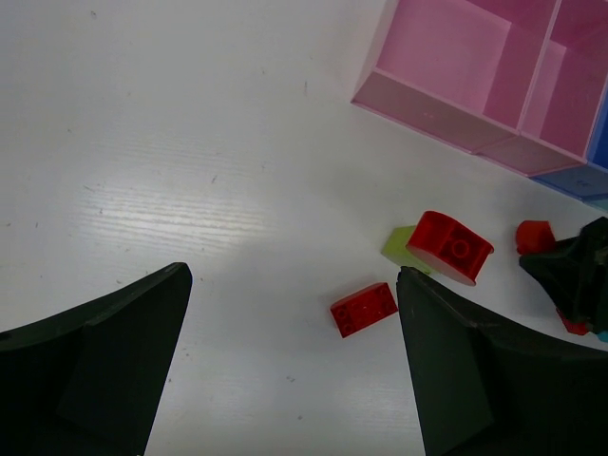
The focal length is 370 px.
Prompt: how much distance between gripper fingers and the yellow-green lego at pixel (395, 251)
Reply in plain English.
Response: It's 22.7 centimetres.

